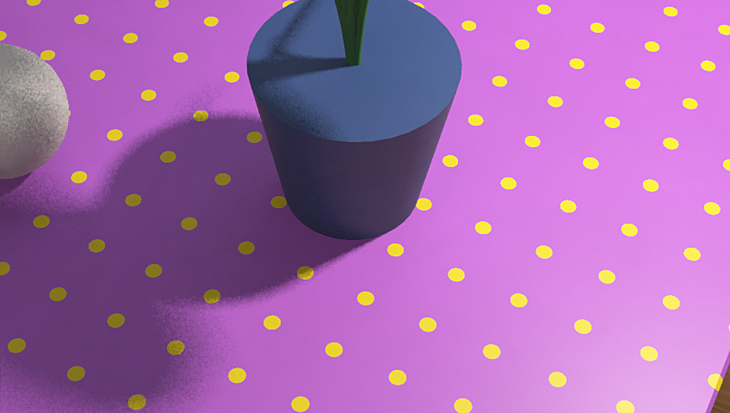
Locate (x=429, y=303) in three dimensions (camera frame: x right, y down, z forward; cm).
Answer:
(3.1, 4.6, 62.8)

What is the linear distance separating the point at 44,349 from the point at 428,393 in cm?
17.6

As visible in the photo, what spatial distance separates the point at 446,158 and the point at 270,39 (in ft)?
0.41

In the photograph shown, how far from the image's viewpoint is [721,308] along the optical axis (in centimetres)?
62.9

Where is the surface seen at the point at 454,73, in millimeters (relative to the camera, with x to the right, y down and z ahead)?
(41, -60, 600)

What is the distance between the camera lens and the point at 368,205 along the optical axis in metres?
0.62

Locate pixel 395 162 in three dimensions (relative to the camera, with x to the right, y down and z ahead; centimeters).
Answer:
(1.4, -2.0, 59.5)

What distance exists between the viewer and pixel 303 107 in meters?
0.58

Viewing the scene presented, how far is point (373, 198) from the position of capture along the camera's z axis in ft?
2.02

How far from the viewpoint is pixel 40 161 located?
64.9 cm

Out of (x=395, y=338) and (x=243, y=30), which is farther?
(x=243, y=30)

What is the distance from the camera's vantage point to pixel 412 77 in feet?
1.96

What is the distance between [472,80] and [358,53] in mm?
139

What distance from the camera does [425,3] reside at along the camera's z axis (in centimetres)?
75.9

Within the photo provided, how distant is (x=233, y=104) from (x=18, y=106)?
12.4 cm

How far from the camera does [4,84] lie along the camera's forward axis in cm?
62.4

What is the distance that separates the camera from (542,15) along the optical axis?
756 mm

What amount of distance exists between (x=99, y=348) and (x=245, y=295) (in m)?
0.07

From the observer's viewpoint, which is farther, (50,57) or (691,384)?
(50,57)

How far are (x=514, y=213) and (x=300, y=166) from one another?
12.1 centimetres
